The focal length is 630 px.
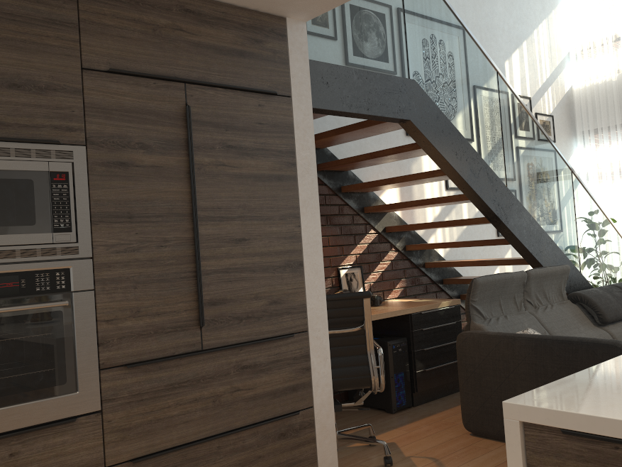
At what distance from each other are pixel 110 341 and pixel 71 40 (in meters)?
1.15

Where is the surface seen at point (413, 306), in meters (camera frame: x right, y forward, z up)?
(0.79, 4.85, -0.56)

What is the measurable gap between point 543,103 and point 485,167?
3.60m

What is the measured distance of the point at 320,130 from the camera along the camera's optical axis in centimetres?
507

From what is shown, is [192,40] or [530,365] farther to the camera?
[530,365]

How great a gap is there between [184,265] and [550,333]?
284cm

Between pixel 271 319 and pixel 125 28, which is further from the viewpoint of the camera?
pixel 271 319

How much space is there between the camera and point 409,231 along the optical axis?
567cm

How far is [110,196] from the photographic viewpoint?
8.01ft

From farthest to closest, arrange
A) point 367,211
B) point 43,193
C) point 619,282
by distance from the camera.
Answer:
point 619,282 > point 367,211 > point 43,193

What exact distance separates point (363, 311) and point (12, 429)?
1909 millimetres

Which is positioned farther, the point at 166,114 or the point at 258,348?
the point at 258,348

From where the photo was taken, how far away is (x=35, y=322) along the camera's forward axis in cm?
405

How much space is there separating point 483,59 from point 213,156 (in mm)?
2680

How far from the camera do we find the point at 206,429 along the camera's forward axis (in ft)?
8.72

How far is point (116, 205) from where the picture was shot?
8.06ft

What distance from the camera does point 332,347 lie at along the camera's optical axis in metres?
3.56

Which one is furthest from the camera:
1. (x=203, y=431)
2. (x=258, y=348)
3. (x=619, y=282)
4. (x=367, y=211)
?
(x=619, y=282)

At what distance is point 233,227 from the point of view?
2815 millimetres

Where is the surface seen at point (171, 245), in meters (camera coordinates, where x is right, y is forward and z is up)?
(-0.58, 2.60, -0.05)

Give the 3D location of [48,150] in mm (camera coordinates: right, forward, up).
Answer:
(-964, 2301, 306)

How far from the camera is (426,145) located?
13.5 feet

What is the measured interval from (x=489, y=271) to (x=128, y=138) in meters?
4.84
